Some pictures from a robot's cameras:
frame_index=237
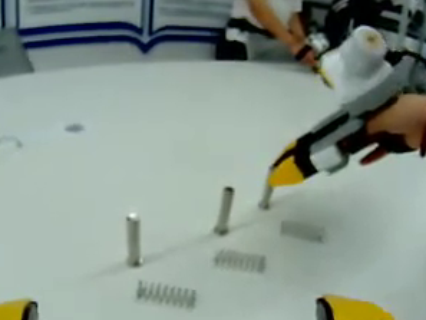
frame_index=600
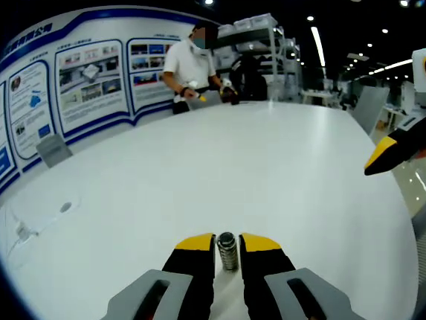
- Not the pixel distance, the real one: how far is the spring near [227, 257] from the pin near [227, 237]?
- My estimate is 2.2 cm.
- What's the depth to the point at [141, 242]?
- Roughly 17.0 cm from the viewpoint.
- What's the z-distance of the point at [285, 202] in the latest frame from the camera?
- It's about 20.8 cm away.
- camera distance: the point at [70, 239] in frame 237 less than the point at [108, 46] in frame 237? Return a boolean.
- true
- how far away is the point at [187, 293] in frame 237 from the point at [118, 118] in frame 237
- I get 44.0 cm.
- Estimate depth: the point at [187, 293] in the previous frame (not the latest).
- Somewhere near 25.8 cm.
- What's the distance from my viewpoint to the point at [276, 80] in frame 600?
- I'd say 173.9 cm.
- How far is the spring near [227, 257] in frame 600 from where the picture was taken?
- Its depth is about 11.2 cm.
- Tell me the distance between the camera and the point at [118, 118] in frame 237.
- Roughly 60.4 cm from the viewpoint.
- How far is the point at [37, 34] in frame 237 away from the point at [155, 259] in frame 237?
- Around 207.4 cm.
